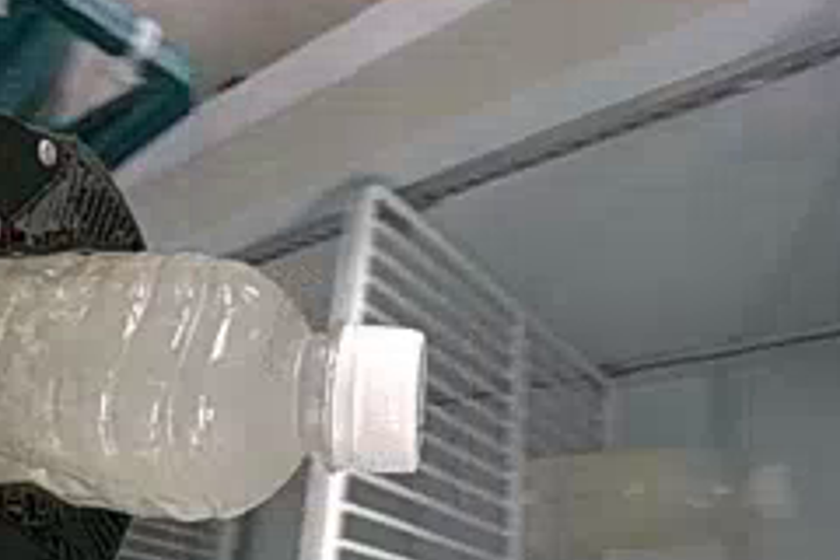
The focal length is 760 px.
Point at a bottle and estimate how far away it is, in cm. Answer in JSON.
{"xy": [120, 376], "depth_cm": 13.9}
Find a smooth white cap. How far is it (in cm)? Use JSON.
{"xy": [379, 376], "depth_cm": 15.0}
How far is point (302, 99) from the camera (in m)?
0.36
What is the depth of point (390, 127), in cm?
37.7
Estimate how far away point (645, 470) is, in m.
0.43
